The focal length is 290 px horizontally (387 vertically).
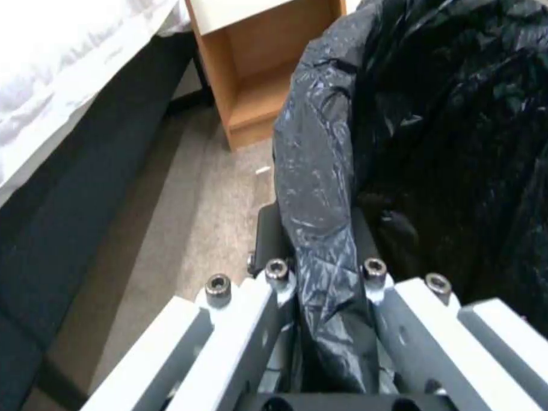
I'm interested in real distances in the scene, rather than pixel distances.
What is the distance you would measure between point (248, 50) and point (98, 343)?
0.84m

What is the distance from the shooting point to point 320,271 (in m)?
0.09

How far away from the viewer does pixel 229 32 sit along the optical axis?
3.400 feet

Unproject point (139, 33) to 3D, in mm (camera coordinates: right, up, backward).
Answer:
(-254, 244, -552)

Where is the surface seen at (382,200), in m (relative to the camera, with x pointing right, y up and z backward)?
(0.077, 0.003, -0.206)

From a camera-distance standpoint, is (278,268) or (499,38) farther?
(499,38)

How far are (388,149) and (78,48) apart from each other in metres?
0.44

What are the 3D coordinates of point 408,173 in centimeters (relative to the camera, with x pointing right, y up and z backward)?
(9.3, 1.7, -20.1)

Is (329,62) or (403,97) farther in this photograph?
(403,97)

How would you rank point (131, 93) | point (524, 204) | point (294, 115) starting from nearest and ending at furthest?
point (294, 115), point (524, 204), point (131, 93)

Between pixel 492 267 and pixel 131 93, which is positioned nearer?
pixel 492 267

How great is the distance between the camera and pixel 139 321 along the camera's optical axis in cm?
61.8

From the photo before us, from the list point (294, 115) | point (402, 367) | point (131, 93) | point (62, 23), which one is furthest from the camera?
point (131, 93)

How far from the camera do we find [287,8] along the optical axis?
1.00m

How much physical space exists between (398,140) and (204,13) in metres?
0.71

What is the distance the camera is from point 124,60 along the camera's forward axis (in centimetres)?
52.6

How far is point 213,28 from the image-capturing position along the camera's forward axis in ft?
2.54

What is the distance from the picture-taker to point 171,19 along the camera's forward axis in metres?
0.77

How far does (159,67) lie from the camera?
76.3cm

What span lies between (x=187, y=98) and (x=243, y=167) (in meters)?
0.54

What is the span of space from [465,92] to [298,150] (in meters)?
0.13

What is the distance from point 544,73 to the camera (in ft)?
0.53

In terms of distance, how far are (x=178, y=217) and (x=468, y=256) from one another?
0.72 m
